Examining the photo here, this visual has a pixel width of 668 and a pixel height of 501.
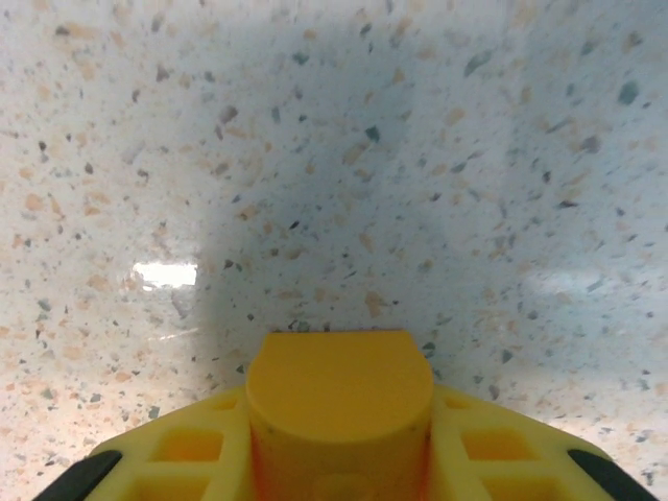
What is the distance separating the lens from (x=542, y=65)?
71mm

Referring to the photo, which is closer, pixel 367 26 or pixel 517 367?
pixel 367 26

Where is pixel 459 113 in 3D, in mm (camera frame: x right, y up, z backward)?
(22, 25, -73)

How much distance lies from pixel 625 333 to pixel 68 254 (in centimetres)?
12.1

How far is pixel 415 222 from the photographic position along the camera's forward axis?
0.264 feet

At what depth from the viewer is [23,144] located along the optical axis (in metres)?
0.073

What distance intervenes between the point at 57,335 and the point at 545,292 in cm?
10.5

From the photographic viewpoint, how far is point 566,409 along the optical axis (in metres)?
0.099

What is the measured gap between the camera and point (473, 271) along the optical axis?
0.278 feet

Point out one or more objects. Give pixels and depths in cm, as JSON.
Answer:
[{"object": "yellow lego", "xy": [340, 401], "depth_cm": 6.8}]

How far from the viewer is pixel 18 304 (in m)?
0.084

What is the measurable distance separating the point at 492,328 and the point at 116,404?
8.7cm

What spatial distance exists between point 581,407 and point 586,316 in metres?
0.026

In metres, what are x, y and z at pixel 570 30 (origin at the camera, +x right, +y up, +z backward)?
(0.040, 0.038, -0.069)

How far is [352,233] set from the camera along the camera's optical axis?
0.081m

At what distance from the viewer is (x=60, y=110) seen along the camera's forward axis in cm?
7.1

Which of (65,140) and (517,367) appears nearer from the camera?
(65,140)
